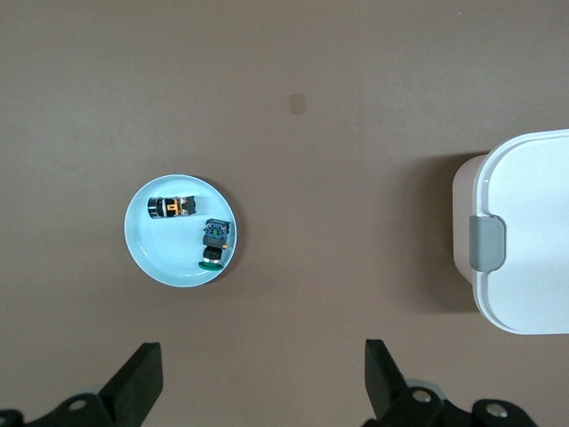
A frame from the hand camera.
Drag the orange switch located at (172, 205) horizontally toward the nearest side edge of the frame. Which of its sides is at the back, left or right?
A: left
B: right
B
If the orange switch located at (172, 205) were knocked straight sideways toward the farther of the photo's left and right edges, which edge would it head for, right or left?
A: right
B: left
A
